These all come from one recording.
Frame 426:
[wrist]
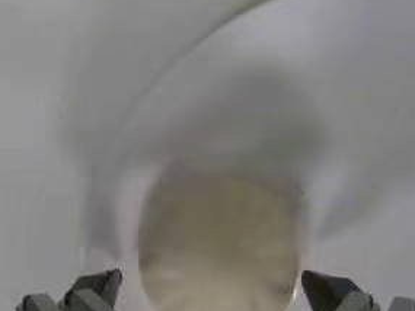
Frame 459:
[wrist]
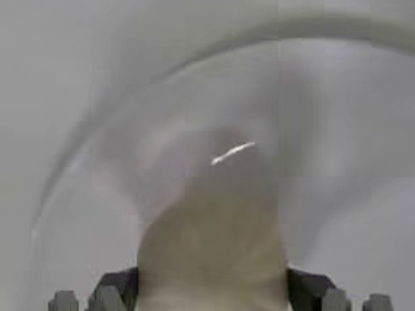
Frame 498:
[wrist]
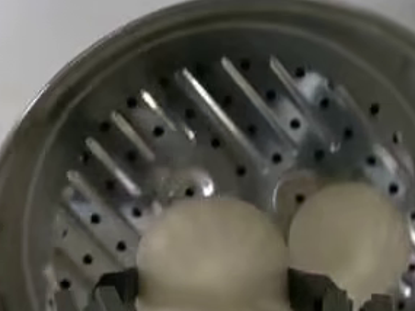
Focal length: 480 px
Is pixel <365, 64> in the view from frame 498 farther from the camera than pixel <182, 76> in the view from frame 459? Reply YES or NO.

YES

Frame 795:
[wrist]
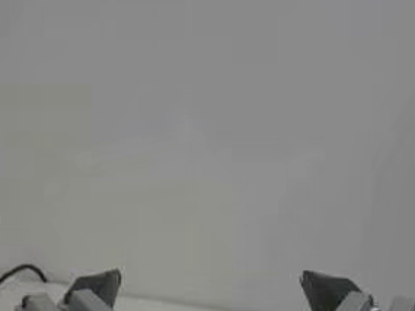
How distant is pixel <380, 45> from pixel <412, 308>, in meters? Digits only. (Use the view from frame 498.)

0.185

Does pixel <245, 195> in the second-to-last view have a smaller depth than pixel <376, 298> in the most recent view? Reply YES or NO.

YES

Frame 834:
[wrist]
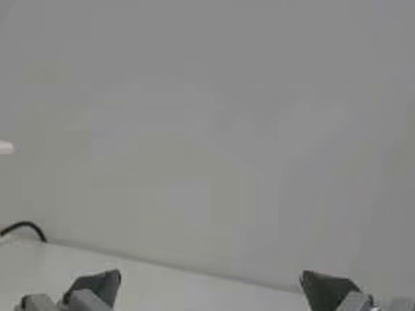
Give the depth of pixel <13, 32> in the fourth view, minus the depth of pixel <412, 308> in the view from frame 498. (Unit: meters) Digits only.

0.325

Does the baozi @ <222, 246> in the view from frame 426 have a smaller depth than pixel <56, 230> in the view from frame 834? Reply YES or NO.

YES

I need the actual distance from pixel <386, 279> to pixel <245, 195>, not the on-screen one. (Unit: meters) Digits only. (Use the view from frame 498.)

0.099

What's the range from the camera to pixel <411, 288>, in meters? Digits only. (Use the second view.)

0.276

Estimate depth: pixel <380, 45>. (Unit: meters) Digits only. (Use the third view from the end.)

0.255

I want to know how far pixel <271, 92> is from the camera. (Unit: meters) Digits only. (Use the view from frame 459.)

0.266

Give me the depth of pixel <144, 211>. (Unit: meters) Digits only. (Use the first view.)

0.249

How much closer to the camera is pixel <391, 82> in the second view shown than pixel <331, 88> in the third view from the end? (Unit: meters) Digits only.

0.044

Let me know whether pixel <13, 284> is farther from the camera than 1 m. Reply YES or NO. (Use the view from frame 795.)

NO

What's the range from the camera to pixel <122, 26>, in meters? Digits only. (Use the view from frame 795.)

0.610

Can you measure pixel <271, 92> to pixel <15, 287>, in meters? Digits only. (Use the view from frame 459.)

0.187

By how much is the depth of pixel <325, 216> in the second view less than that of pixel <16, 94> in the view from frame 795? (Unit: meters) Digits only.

0.385

